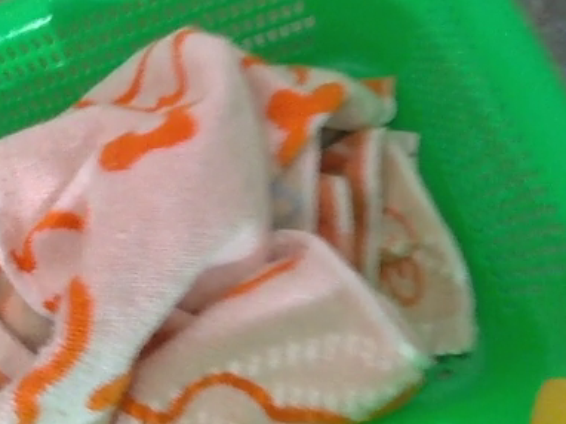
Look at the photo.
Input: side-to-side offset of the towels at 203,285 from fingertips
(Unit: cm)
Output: 1.4cm left
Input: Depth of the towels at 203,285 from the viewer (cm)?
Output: 21.8cm
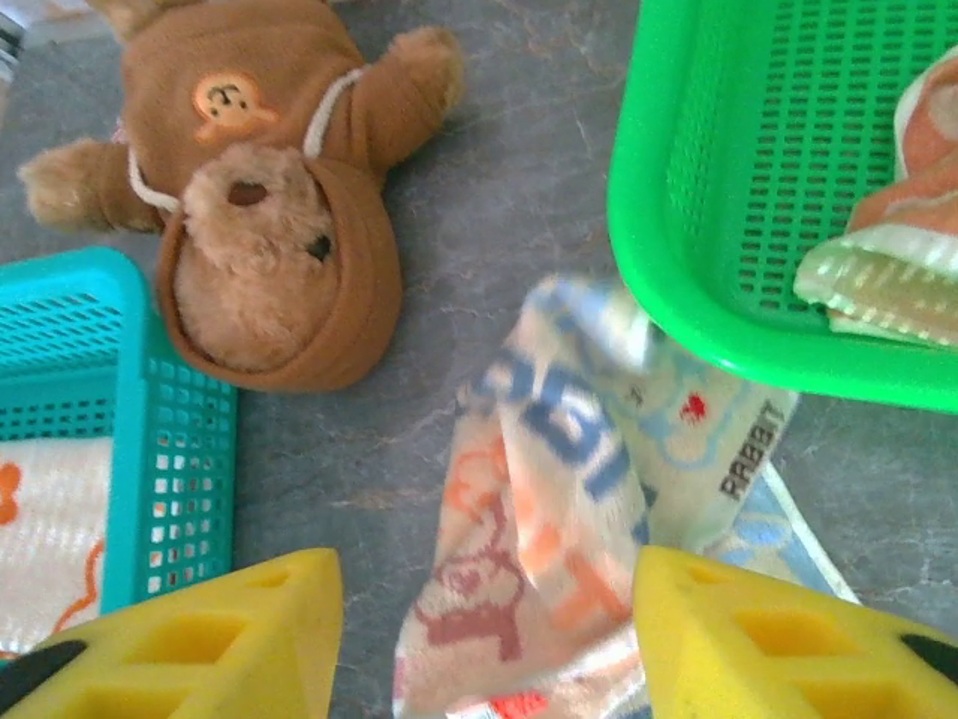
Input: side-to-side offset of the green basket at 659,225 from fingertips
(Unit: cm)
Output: 5.8cm right
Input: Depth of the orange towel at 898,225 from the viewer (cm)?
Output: 21.2cm
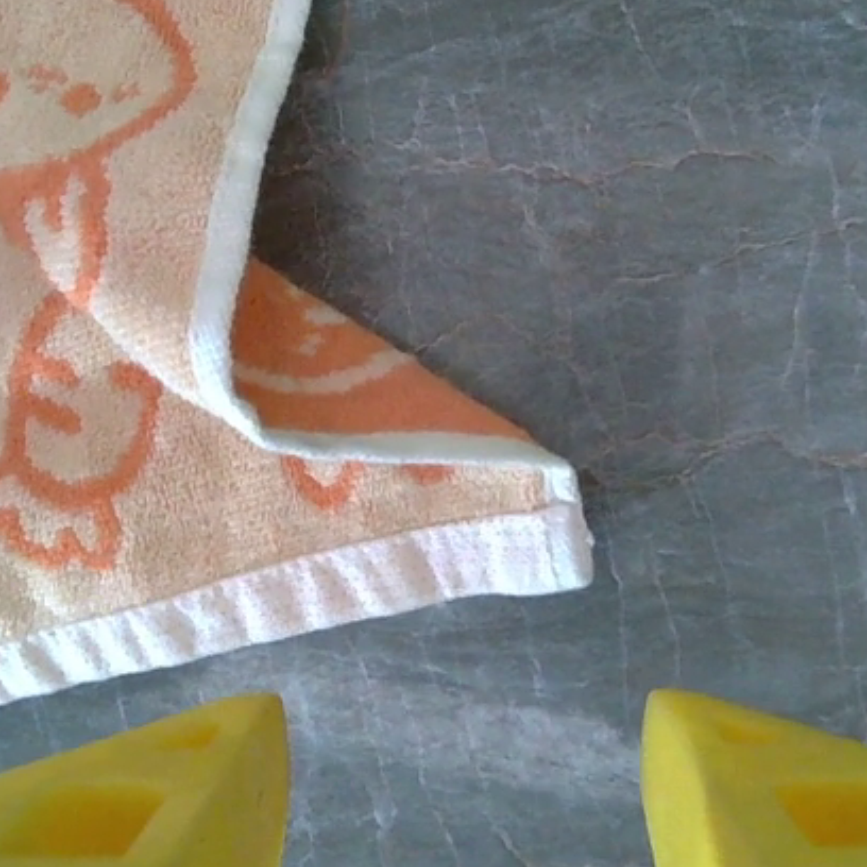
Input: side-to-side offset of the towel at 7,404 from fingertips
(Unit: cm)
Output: 9.2cm left
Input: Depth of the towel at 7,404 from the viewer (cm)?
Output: 16.7cm
